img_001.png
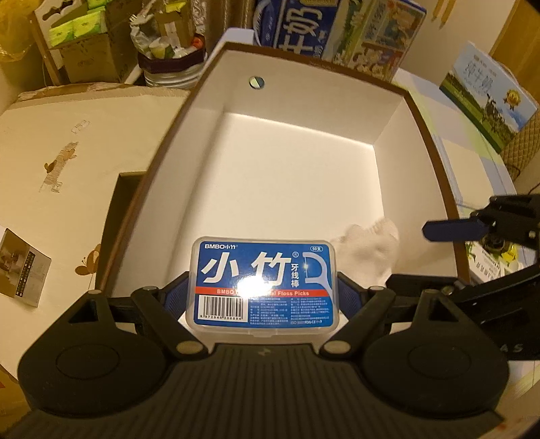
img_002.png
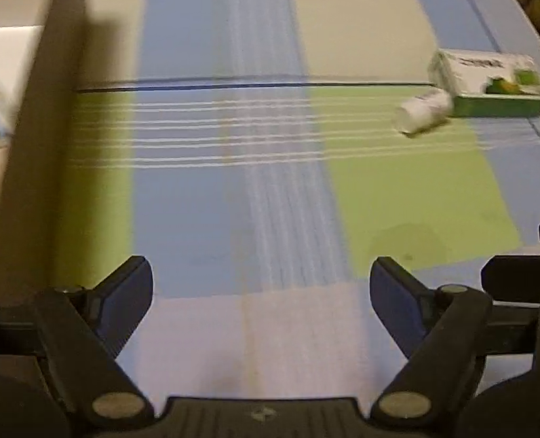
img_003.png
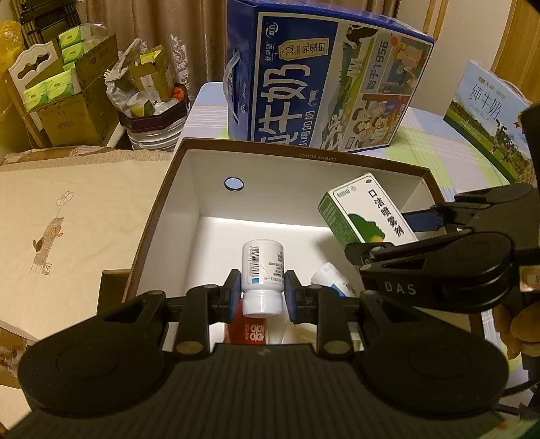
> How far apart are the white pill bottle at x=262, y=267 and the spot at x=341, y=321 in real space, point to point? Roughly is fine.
7cm
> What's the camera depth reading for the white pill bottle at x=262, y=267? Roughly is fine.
14cm
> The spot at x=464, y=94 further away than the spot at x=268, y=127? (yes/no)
Yes
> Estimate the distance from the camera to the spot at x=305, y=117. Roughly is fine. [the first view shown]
34cm
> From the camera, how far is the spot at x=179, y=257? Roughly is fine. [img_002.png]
32cm
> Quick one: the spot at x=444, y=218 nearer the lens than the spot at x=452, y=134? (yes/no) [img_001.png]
Yes
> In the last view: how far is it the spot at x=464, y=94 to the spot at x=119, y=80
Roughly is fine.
109cm
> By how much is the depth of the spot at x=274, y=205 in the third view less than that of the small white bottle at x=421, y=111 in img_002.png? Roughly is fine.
11cm
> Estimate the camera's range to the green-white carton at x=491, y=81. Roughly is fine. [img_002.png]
40cm
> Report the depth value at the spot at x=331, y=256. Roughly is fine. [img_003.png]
28cm
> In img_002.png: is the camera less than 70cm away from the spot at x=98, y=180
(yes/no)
Yes
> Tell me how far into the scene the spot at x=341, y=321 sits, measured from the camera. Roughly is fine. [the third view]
8cm
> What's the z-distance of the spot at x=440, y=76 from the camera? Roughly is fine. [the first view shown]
72cm
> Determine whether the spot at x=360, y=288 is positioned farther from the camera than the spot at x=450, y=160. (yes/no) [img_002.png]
No
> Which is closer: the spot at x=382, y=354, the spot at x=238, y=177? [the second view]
The spot at x=382, y=354
